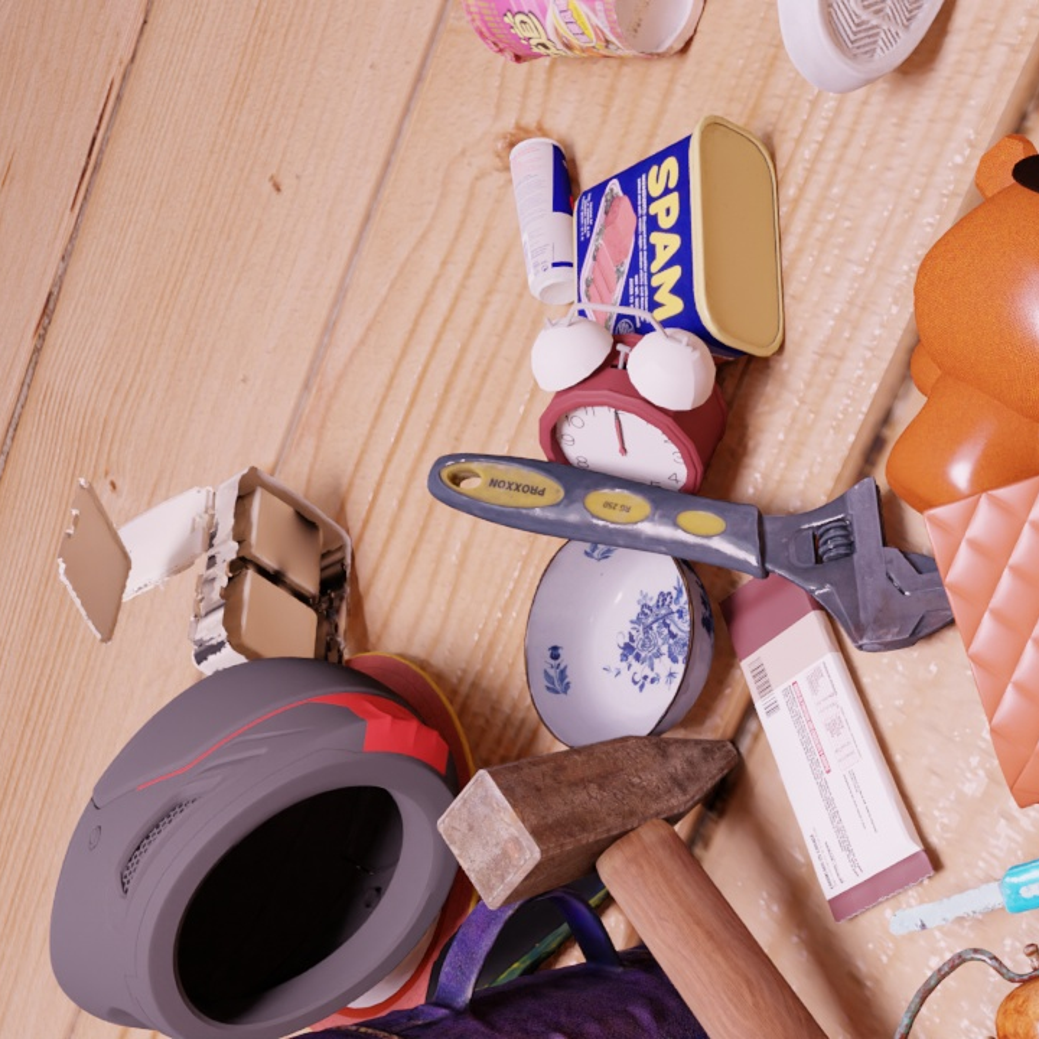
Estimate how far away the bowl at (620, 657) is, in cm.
64.4
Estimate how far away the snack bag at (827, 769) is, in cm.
58.0
